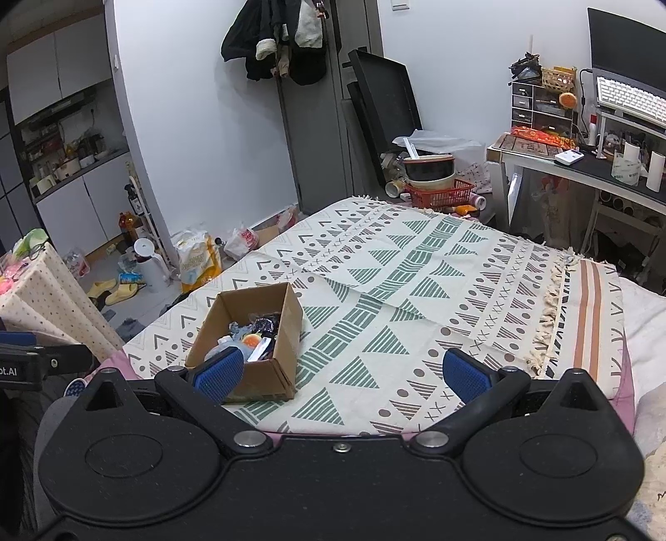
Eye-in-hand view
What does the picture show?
A robot gripper's view of a cluttered room with a box on a patterned bed, a desk to the right and a kitchen area to the left.
Please report the distance between the lens and pixel <577, 294>.
50.4 cm.
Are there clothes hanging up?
Yes, near the gray door.
What's the range from the camera to the bedspread at pixel <417, 292>?
59.2 cm.
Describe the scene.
A bed with a green, brown and white patterned cover fills the middle of a cluttered room, with an open cardboard box of small items on it. A desk with a monitor and a white keyboard is on the right, and a kitchen area with white cabinets is visible through an opening on the left. Dark clothes hang near a gray door at the back, and black gripper parts with blue pads are in the foreground.
